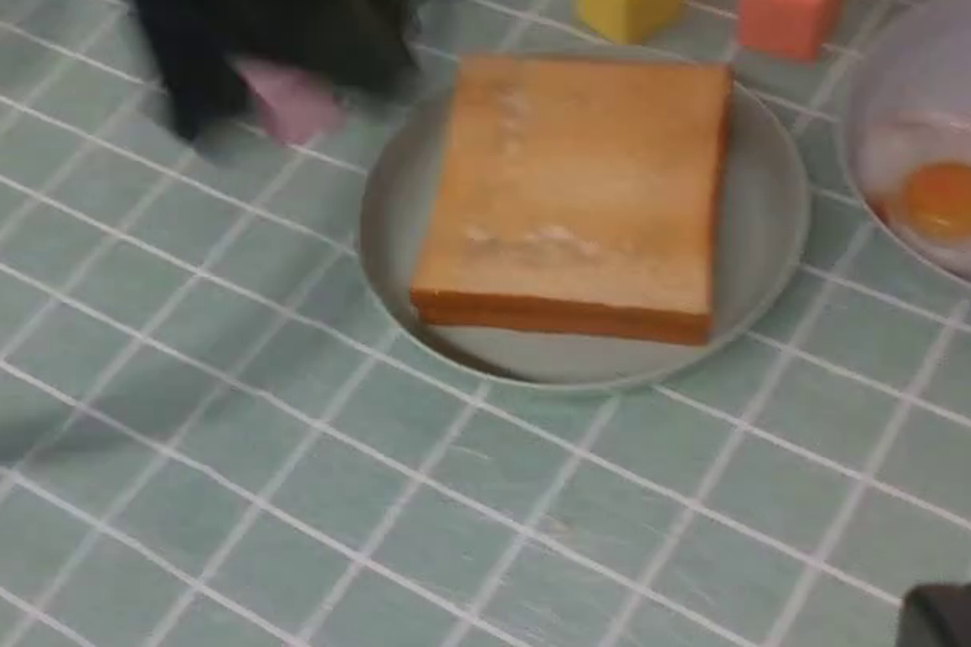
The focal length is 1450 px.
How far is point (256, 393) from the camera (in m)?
0.60
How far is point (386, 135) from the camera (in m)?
0.67
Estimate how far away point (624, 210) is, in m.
0.57
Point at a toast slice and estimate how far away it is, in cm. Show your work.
Pixel: (566, 248)
Edge pixels: (438, 183), (718, 205)
Apparent size = sqrt((718 - 438)^2 + (205 - 183)^2) = 281 px
Real size: about 11.1 cm
Depth = focal length * real size / apparent size = 1450 * 11.1 / 281 = 57.3 cm
